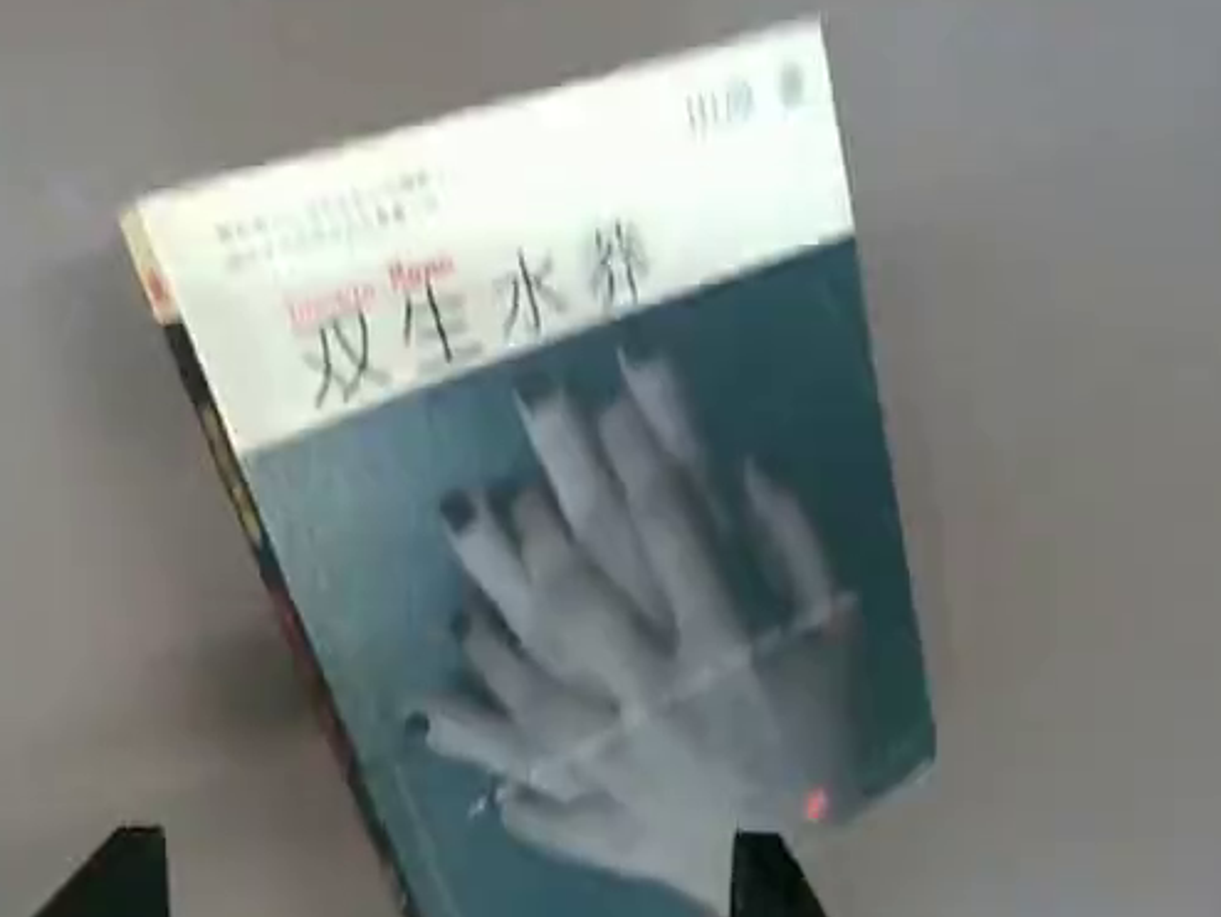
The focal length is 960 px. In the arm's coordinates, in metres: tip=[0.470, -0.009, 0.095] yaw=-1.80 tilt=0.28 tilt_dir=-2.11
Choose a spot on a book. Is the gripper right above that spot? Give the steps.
Book: at (527, 367)
Going straight down, the gripper lands at: (403, 715)
Offset right in the picture ≈ 0.032 m
Offset up in the picture ≈ 0.073 m
Picture right, in the arm's axes = (cos(yaw), sin(yaw)) = (cos(-1.80), sin(-1.80)) = (-0.227, -0.974)
Picture up, in the arm's axes = (-sin(yaw), cos(yaw)) = (0.974, -0.227)
Move = offset right × picture right + offset up × picture up = 0.032 × (-0.227, -0.974) + 0.073 × (0.974, -0.227) = (0.064, -0.048) m
Target = tip + move = (0.470, -0.009) + (0.064, -0.048) = (0.534, -0.057) m
Distance to move = √(0.064² + (-0.048)²) = 0.080 m
Lined up (within 0.02 m)? 0.080 ≥ 0.02, so no
